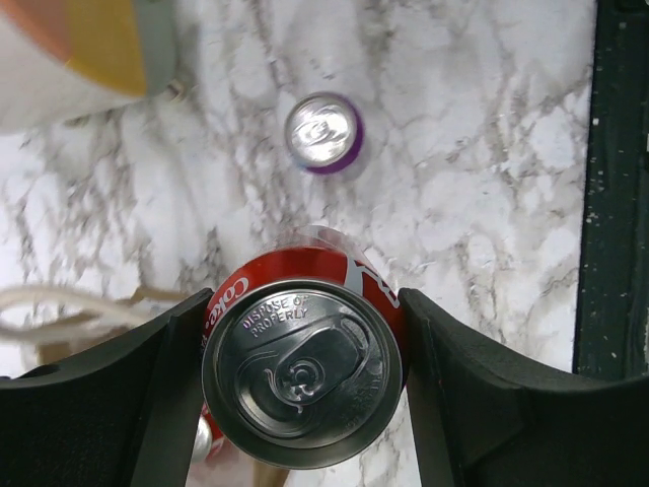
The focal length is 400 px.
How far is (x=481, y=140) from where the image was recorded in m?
0.388

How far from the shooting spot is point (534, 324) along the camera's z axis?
0.396 metres

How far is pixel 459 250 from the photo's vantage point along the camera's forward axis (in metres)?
0.401

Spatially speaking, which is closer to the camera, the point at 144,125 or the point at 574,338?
the point at 574,338

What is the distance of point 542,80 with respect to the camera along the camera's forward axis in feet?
1.229

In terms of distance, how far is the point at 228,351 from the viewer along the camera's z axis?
109 mm

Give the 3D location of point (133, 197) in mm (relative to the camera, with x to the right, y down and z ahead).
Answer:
(-224, -59, 455)

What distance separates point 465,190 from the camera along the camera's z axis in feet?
1.296

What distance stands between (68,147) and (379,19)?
380 mm

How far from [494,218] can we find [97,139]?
0.447 metres

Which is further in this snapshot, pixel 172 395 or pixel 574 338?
pixel 574 338

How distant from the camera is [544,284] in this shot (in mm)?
391

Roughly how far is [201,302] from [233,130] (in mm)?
336

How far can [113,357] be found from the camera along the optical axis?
0.277ft

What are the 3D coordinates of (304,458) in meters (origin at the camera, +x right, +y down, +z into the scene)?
(-0.007, 0.059, 0.112)

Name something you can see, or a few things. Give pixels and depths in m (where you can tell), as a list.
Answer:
- red cola can (301,375): 0.106 m
- cream handle (61,309)

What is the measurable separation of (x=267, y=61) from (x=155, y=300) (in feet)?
0.952

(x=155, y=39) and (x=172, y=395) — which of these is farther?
(x=155, y=39)
